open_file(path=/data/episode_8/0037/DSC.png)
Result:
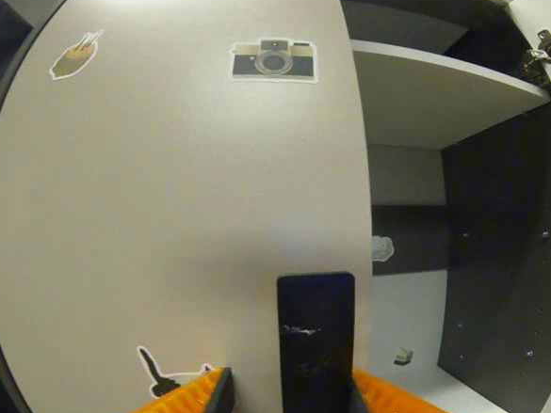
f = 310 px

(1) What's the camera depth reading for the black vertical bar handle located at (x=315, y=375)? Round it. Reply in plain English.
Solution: I'd estimate 11 centimetres.
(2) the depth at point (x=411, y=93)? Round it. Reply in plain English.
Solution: Its depth is about 26 centimetres.
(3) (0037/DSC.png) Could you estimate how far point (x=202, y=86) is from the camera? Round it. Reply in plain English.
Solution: 15 centimetres from the camera.
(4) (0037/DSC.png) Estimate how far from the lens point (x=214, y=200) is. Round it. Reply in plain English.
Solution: I'd estimate 14 centimetres.
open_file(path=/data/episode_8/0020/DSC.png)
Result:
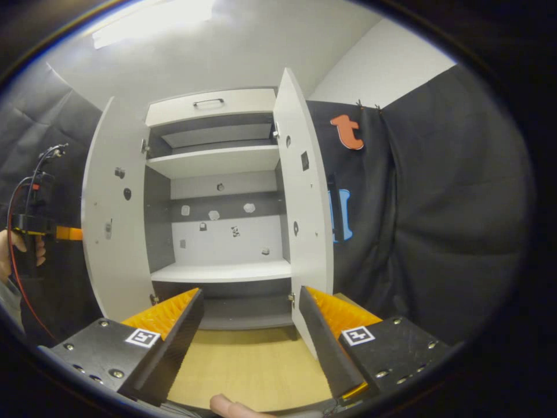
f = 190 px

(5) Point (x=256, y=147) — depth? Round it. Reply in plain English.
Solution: 52 centimetres or so.
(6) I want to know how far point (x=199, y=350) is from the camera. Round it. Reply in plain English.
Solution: Somewhere near 40 centimetres.
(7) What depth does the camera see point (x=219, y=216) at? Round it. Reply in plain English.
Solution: It's roughly 71 centimetres from the lens.
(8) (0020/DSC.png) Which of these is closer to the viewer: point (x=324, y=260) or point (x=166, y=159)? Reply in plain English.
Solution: Point (x=324, y=260) is closest.
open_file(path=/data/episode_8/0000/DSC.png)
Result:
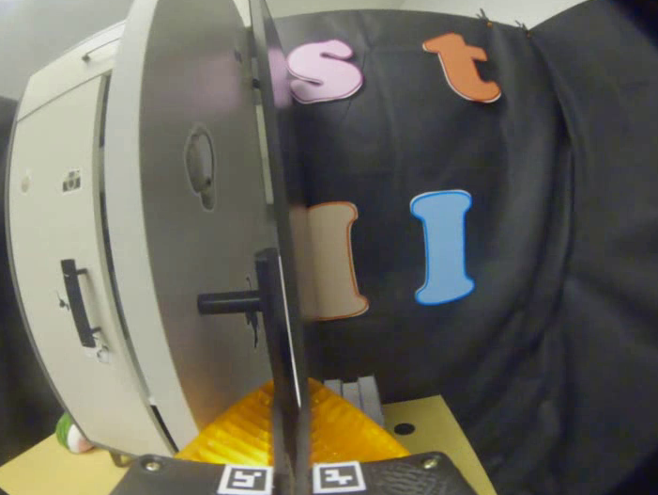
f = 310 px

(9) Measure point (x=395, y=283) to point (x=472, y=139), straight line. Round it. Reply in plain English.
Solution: Just about 32 centimetres.
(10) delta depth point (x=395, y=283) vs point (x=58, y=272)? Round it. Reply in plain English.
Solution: 36 centimetres behind.
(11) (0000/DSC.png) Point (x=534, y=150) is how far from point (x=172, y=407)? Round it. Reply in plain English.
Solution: Roughly 68 centimetres in a straight line.
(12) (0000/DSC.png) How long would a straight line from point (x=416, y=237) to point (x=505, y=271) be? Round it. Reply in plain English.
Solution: Approximately 21 centimetres.
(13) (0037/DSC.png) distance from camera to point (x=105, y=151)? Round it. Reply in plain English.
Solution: Somewhere near 14 centimetres.
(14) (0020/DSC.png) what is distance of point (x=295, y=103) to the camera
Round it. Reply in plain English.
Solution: The camera is 32 centimetres from point (x=295, y=103).
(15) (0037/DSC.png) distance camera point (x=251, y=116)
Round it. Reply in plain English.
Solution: That's 15 centimetres.
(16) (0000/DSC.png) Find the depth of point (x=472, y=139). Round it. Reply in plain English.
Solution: I'd estimate 46 centimetres.
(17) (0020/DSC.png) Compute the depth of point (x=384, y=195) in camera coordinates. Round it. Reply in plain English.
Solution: Approximately 84 centimetres.
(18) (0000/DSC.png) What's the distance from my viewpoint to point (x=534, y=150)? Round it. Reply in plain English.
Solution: Roughly 47 centimetres from the viewpoint.
